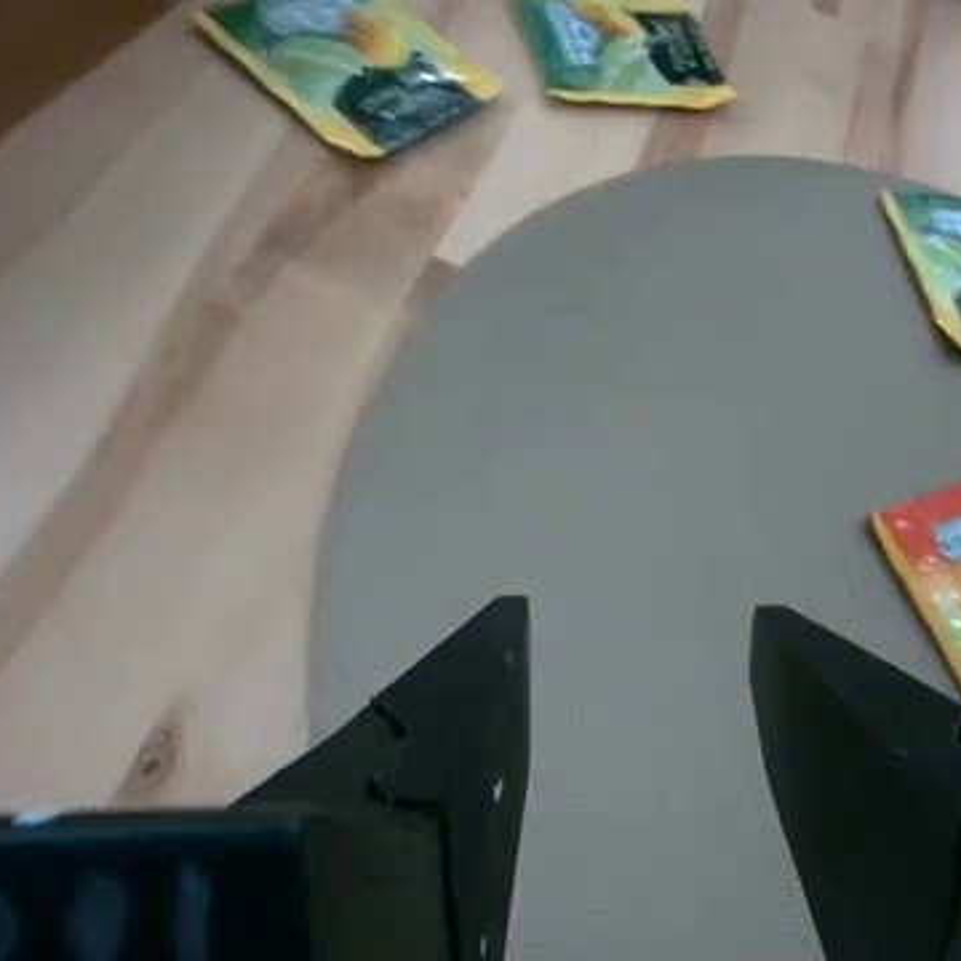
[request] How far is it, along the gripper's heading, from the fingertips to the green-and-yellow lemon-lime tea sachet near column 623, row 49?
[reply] roughly 0.261 m
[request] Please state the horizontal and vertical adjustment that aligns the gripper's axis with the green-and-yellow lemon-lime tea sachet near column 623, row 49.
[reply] right 0.008 m, up 0.100 m
